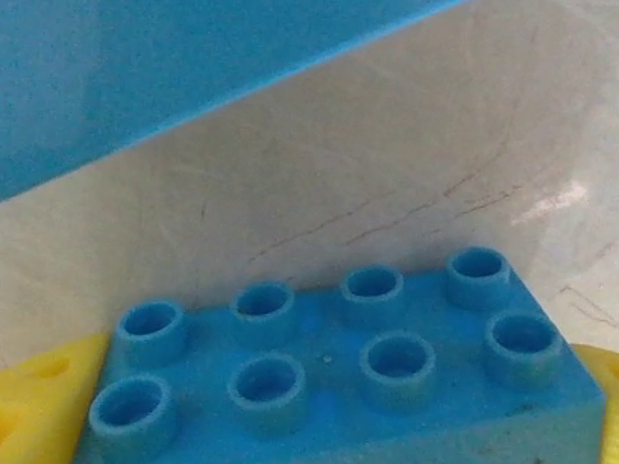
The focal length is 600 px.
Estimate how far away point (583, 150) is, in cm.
9.5
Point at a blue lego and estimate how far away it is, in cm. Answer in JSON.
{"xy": [386, 391], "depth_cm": 7.1}
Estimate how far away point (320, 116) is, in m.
0.09
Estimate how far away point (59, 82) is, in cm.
4.8
